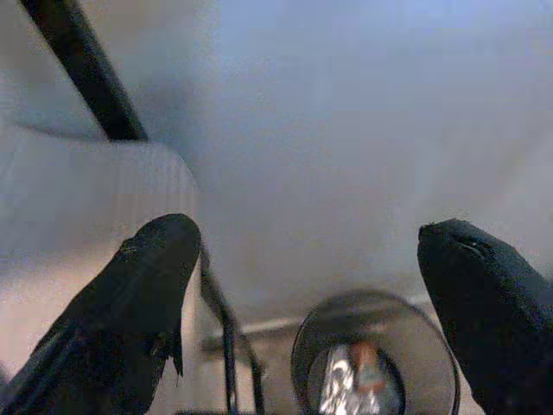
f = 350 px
From where this photo was taken, how far away is the surface at 161,131?
29.3 centimeters
I'm wondering how far the surface at 144,365 is from the surface at 161,131.
25.4 centimeters
Q: distance between the surface at 35,96 and the surface at 365,170?
30.2 centimeters
